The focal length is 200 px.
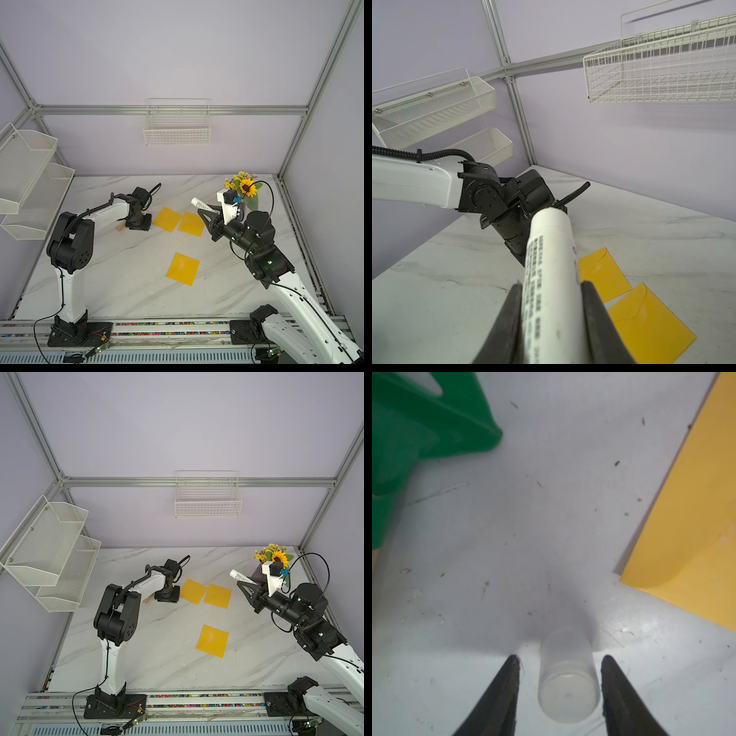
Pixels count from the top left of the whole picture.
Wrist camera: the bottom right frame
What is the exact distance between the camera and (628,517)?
3.42 inches

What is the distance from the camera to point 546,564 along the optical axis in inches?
3.67

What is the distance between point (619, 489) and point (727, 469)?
4.6 cm

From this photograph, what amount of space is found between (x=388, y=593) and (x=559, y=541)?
8.2 centimetres

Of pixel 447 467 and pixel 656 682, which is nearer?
pixel 447 467

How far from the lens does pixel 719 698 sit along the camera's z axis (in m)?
0.110

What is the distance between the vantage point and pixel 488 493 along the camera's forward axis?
0.282ft

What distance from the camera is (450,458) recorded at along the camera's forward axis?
8.3cm

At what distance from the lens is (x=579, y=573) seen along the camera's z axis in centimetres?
9.4

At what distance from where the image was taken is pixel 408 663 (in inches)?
4.20

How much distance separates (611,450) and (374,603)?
0.408 feet

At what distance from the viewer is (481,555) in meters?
0.093

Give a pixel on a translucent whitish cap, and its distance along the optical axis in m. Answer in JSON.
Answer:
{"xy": [568, 681], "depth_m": 0.080}

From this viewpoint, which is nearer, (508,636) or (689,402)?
(689,402)

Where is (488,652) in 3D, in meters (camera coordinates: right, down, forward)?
(-0.032, 0.046, 0.105)

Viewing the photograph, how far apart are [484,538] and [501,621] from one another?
0.126ft

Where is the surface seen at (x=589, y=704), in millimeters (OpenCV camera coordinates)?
(14, 56, 82)
